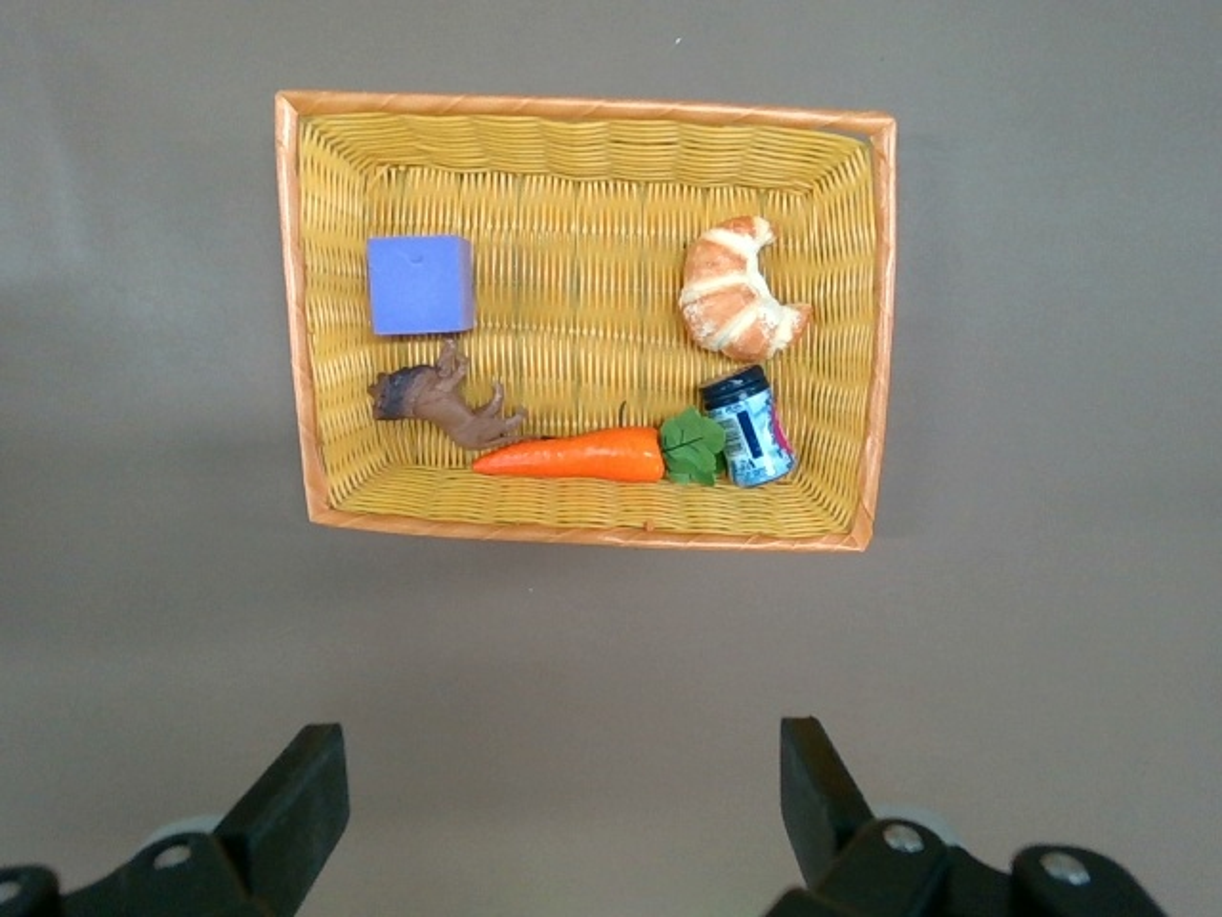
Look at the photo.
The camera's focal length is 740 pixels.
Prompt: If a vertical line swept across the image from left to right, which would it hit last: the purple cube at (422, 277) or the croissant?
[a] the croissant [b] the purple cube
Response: [a]

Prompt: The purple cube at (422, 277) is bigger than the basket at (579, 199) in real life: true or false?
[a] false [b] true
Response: [a]

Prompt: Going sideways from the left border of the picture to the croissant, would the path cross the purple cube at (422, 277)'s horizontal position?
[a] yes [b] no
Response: [a]

